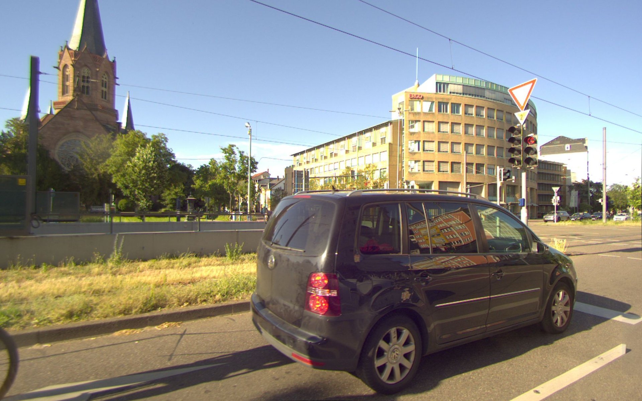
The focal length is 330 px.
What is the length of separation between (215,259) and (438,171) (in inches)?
2278

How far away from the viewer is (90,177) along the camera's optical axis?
5652 centimetres

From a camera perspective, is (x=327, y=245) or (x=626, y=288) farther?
(x=626, y=288)

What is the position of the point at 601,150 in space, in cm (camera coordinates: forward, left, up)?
(3942, -3332, 600)

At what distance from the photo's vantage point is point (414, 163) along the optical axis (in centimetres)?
5982

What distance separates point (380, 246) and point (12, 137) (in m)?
70.9

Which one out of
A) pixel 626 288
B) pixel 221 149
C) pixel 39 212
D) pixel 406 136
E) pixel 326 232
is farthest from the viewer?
pixel 406 136

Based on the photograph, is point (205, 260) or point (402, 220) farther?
point (205, 260)

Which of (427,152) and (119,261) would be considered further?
(427,152)

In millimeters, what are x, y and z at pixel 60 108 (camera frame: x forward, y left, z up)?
(71866, 57366, 19906)

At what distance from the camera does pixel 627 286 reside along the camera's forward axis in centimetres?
600

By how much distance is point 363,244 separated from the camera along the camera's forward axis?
3.10m

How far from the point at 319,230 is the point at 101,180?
6830 cm

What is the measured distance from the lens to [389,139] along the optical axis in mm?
70186

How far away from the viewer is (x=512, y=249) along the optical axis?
370cm

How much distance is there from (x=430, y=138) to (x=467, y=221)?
199 ft

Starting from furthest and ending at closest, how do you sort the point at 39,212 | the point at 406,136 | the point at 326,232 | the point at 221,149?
1. the point at 406,136
2. the point at 221,149
3. the point at 39,212
4. the point at 326,232

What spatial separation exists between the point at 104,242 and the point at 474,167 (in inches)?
2548

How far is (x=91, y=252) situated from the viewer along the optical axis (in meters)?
7.55

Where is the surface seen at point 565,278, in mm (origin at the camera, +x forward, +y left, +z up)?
(4225, -3114, -937)

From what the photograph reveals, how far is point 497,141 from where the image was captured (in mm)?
64892

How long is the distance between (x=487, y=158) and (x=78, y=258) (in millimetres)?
67851

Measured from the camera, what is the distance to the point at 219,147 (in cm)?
5489
